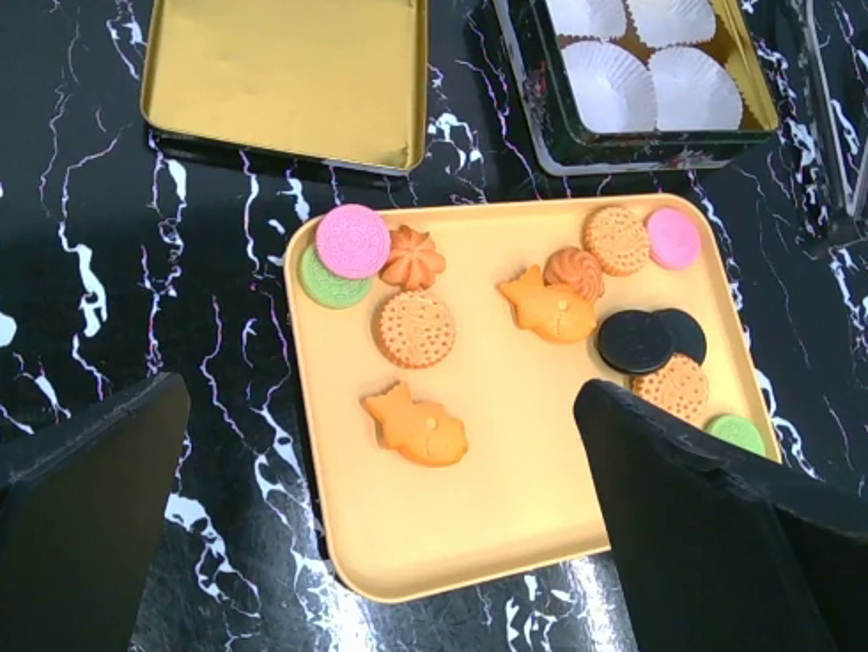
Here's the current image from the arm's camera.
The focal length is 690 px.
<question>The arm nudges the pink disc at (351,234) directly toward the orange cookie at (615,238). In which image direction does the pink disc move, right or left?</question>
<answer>Right.</answer>
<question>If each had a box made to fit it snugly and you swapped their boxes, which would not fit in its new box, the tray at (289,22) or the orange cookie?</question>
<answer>The tray.</answer>
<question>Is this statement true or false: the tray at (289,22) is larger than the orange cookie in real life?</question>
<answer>True.</answer>
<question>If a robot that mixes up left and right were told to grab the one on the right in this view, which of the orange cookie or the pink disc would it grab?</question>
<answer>The pink disc.</answer>
